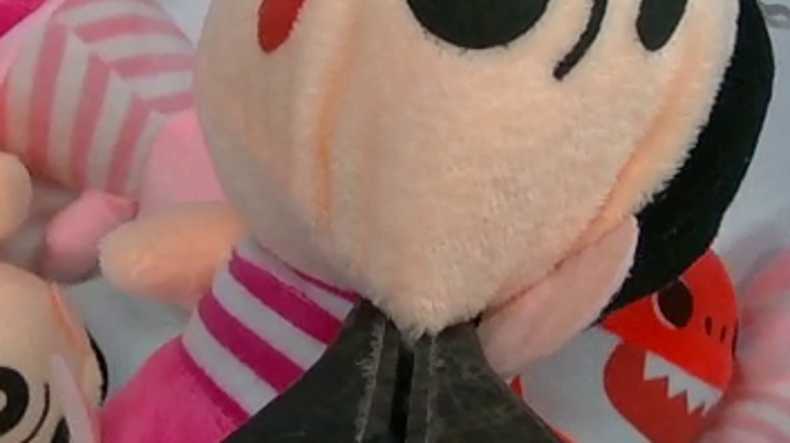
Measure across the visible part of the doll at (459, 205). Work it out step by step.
Physical size ≈ 8.0 cm
Endpoints: (198, 90), (655, 291)
Size in pixels = √((655 − 198)² + (291 − 90)²) = 499 px
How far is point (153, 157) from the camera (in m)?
0.35
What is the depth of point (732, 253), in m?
0.51
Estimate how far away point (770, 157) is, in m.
0.55
